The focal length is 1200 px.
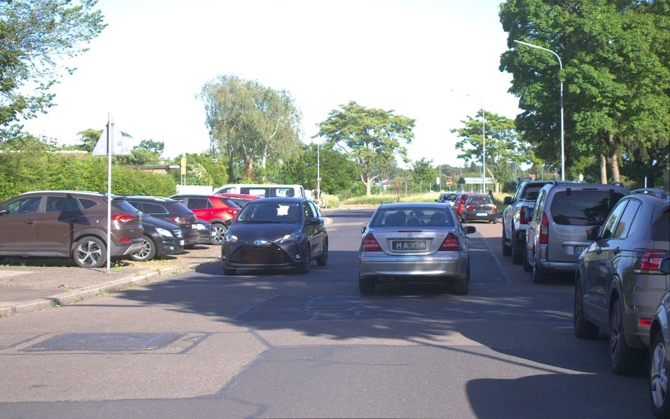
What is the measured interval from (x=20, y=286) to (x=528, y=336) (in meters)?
9.80

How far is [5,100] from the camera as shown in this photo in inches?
1296

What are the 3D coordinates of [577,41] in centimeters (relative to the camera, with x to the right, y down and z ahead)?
(1413, -938, 6903)

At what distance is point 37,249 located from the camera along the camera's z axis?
25579 millimetres

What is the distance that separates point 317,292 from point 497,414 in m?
10.9

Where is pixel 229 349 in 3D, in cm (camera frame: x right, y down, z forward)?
(-104, 144, 1206)

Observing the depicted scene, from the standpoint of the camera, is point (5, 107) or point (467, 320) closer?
point (467, 320)

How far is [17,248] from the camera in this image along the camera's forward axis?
25.5m

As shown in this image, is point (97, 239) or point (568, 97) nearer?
point (97, 239)

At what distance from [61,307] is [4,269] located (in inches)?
252

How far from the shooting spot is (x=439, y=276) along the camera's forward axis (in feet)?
57.3

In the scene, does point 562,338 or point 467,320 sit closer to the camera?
point 562,338

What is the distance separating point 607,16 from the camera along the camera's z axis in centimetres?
5806

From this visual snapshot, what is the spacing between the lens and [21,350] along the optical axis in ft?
39.8

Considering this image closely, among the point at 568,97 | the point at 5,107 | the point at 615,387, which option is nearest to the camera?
the point at 615,387

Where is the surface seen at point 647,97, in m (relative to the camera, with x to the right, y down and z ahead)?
(16.35, -5.58, 62.13)

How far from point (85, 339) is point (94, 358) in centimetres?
138

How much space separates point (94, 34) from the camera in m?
34.2

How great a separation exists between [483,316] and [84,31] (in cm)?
2084

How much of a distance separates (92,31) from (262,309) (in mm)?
18892

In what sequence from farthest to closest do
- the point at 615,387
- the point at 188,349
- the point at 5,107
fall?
the point at 5,107 → the point at 188,349 → the point at 615,387

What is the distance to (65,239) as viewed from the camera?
25.4 metres

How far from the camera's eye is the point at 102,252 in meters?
25.4
